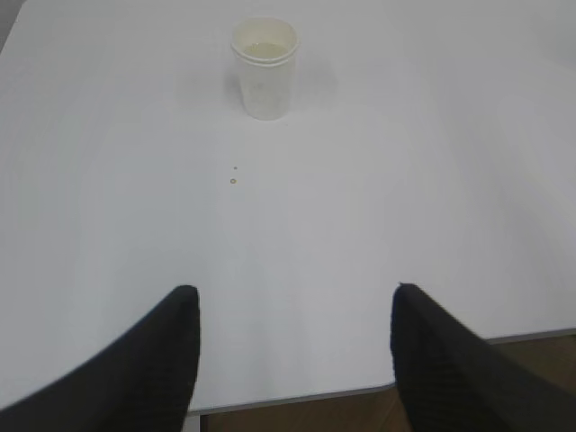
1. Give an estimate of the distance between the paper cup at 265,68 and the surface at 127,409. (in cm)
39.6 centimetres
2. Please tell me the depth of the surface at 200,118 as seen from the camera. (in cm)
50.0 centimetres
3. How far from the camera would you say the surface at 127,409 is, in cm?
7.2 centimetres
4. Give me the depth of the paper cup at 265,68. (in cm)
43.3 centimetres
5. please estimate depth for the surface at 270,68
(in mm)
433 millimetres
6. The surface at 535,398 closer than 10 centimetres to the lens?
yes
